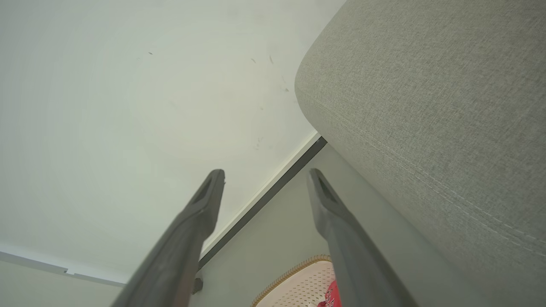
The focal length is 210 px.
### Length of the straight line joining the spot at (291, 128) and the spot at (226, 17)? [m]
about 0.340 meters

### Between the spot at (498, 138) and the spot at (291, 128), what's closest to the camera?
the spot at (498, 138)

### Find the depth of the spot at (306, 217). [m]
about 0.675 meters

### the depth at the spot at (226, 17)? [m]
about 0.483 meters

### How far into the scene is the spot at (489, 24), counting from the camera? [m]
about 0.149 meters

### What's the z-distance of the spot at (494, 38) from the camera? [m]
about 0.144 meters

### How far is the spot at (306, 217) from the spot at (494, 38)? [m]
about 0.591 meters

